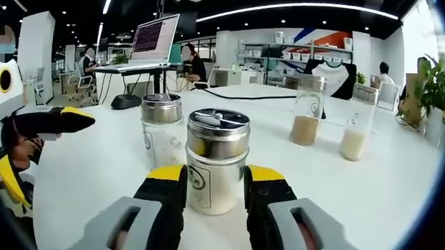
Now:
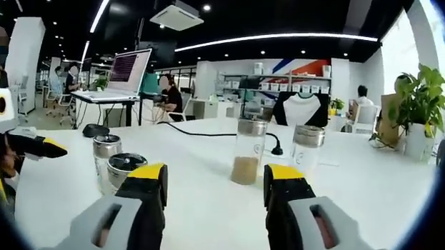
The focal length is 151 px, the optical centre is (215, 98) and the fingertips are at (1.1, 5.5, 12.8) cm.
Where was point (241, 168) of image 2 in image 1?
[301, 128]
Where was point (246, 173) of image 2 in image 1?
[305, 134]
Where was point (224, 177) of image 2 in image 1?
[282, 137]
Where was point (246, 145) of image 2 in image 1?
[302, 104]
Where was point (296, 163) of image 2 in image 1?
[350, 123]
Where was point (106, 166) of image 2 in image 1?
[163, 134]
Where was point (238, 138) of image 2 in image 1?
[297, 96]
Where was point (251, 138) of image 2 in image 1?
[307, 97]
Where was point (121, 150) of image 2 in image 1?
[181, 113]
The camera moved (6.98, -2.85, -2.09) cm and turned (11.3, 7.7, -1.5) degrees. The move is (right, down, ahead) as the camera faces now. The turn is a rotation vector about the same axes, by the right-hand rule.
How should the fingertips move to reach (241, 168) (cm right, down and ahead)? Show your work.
Same point in image 1: (301, 128)
Lens distortion: too large to triangulate
Estimated depth ≈ 24.7 cm
Right of the camera ≈ 4.7 cm
Down from the camera ≈ 12.5 cm
From the fingertips = (right, down, depth) − fingertips = (4.7, 12.5, 24.7) − (1.1, 5.5, 12.8) = (3.6, 7.0, 11.9) cm
Between the fingers? no
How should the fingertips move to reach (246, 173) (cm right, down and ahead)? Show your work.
Same point in image 1: (305, 134)
Lens distortion: too large to triangulate
Estimated depth ≈ 24.3 cm
Right of the camera ≈ 5.4 cm
Down from the camera ≈ 13.5 cm
From the fingertips = (right, down, depth) − fingertips = (5.4, 13.5, 24.3) − (1.1, 5.5, 12.8) = (4.3, 8.0, 11.5) cm
Between the fingers? no
